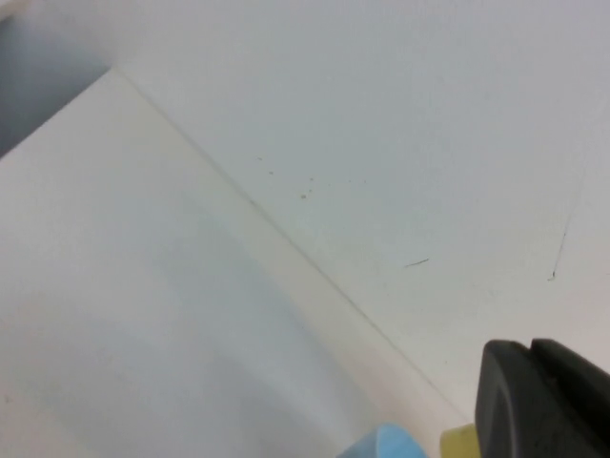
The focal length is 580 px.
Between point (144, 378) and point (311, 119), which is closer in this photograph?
point (144, 378)

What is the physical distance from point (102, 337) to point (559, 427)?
282 millimetres

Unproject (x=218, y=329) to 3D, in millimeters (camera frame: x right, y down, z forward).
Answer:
(-57, 60, 399)

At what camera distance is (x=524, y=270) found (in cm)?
48.4

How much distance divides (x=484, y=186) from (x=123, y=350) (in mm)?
289

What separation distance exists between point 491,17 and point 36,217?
0.304 metres

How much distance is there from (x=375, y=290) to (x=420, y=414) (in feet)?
0.542

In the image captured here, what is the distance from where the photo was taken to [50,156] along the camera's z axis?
0.364 meters

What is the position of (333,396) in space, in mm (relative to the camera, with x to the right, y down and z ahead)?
(25, 125, 470)

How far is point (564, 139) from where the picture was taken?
41.1 centimetres

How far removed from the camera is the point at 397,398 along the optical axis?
0.585 m

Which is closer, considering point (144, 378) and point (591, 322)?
point (144, 378)

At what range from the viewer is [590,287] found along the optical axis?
48.1 centimetres

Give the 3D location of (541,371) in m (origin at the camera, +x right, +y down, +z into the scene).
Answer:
(0.040, 0.022, 0.098)

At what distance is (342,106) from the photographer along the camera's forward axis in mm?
445

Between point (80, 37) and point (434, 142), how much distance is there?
28.6 centimetres

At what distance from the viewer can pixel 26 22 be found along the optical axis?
1.482 feet

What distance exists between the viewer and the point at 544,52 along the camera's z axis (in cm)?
37.4

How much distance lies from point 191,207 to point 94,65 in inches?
5.48

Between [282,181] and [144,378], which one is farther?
[282,181]

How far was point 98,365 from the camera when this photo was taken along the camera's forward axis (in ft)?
1.016
